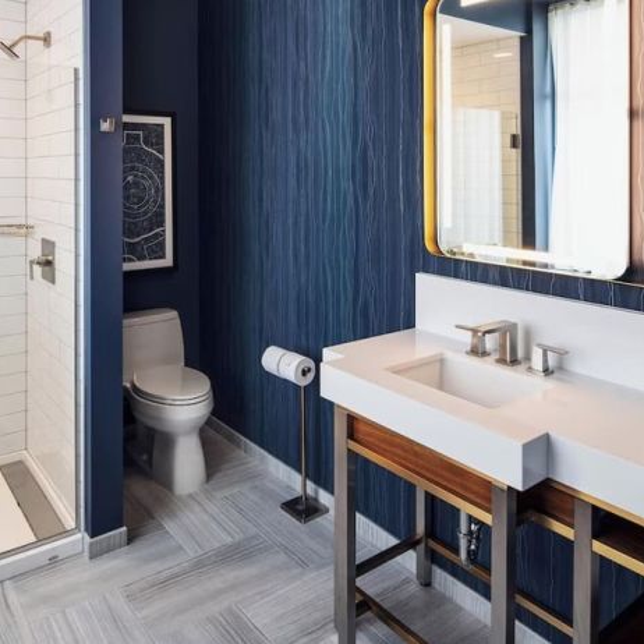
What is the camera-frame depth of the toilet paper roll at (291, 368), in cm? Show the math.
Edge pixels: (262, 354), (315, 376)
Physical span parallel to the image plane ≈ 23.9 cm
Apparent span = √((315 − 262)² + (376 − 354)²) = 57 px
Focal length ≈ 660 px
Distance from the camera = focal length × physical span / apparent span = 660 × 23.9 / 57 = 276.7 cm
